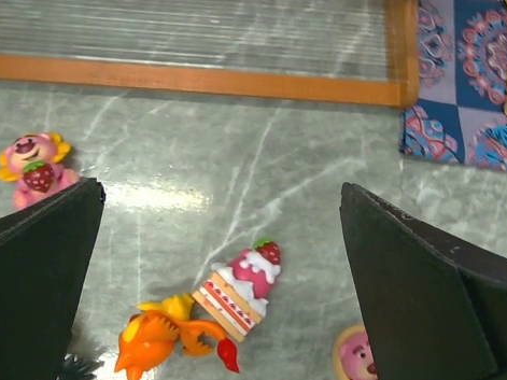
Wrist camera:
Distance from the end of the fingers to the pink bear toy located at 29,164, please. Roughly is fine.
22 centimeters
